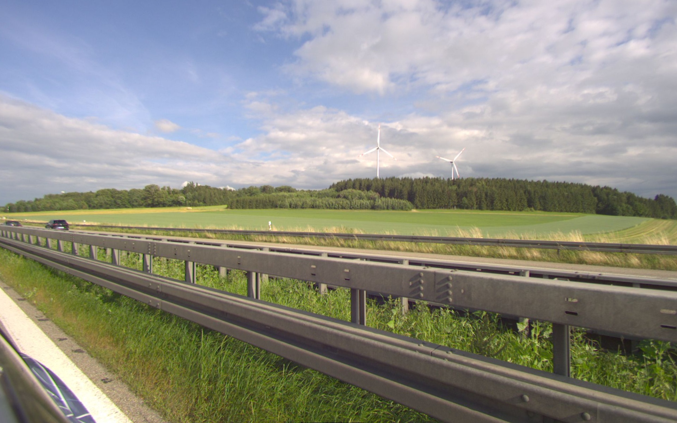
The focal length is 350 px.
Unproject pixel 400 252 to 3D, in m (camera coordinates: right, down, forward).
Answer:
(3.28, 2.00, 17.16)

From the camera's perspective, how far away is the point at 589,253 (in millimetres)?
12707

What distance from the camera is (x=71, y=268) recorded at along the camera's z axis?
6.60m

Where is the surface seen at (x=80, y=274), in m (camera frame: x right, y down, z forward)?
(-4.28, 1.05, 5.96)

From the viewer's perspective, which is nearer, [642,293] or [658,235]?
[642,293]

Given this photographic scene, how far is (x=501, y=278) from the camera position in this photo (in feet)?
31.5

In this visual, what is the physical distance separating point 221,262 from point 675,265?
1534 centimetres

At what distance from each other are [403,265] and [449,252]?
15.0 ft

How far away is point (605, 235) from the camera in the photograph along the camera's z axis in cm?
1332

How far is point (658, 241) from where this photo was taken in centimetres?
1224

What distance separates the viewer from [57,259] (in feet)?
22.6

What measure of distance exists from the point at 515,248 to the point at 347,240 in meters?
8.67

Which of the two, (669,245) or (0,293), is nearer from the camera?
(0,293)

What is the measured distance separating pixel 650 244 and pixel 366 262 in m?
9.80

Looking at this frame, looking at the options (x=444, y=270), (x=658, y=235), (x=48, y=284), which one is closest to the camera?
(x=48, y=284)

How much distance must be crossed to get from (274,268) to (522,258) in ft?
31.3

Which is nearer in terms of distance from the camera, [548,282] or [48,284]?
[48,284]

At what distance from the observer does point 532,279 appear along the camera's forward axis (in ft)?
30.8

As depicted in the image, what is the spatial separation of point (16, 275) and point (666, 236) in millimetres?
19222

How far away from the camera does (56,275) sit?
25.3 ft

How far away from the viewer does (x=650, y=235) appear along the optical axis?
40.6 feet

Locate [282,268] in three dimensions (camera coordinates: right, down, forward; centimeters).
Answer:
(-169, 190, 1181)

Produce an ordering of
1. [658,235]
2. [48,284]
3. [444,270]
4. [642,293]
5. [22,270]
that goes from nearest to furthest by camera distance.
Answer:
[48,284] < [642,293] < [22,270] < [444,270] < [658,235]
